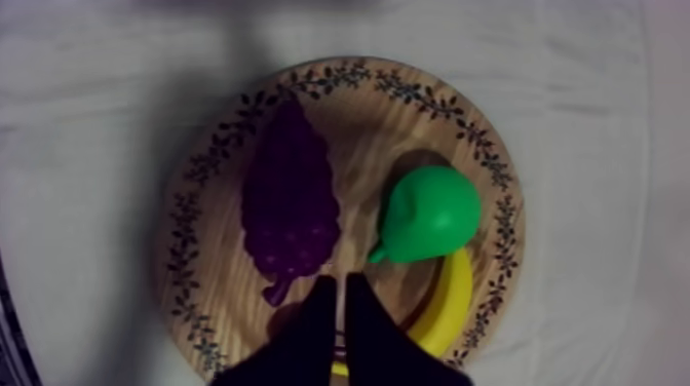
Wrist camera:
is the camera less than 16 cm away from the spot at <293, 210>
No.

How far into the scene is the spot at <582, 153>, counting from the camera?
34.7 cm.

What distance is the spot at <79, 195> from the camera at?
23.2 cm.

Order the spot at <336, 178> and the spot at <540, 140> by distance to the camera: which is closest?
The spot at <336, 178>.

Checking: how far is the spot at <109, 74> from my camera right now?
22.6 cm.

From the spot at <79, 195>, how far is the spot at <293, 210>?
15.7 cm.

Can you tell how far the spot at <42, 186> is from the camera?
22.2 cm.

